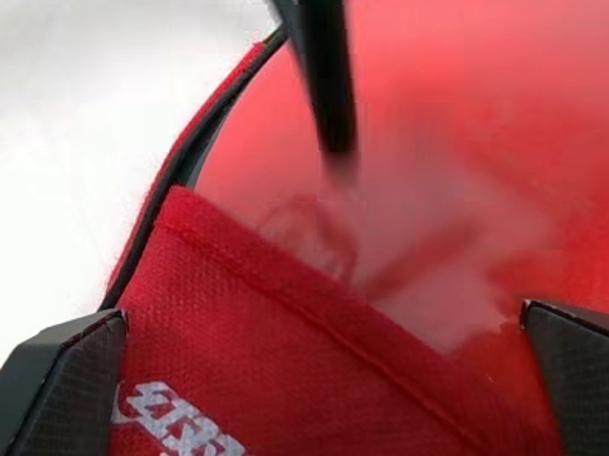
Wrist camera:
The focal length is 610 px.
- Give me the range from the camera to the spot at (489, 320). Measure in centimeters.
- 10.5 centimeters.
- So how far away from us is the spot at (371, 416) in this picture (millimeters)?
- 94 millimeters.
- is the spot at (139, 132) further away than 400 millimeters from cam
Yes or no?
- No.
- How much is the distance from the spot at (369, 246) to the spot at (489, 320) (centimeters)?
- 2.5 centimeters.
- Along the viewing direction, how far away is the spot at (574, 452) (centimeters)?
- 8.6 centimeters.
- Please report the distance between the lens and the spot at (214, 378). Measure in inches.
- 3.9 inches.
